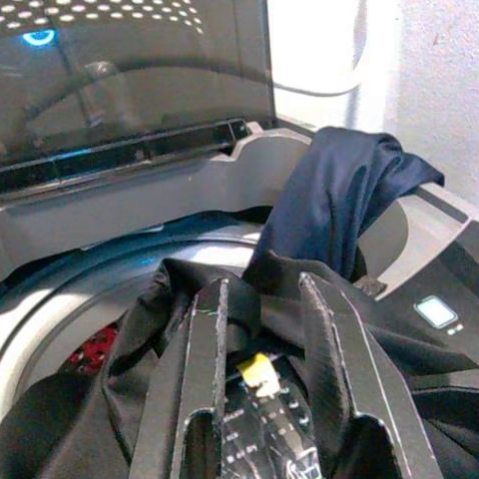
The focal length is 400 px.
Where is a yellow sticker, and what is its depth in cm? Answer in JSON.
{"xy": [253, 369], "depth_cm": 20.6}
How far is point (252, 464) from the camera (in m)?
0.175
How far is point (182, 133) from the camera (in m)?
0.460
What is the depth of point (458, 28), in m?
0.611
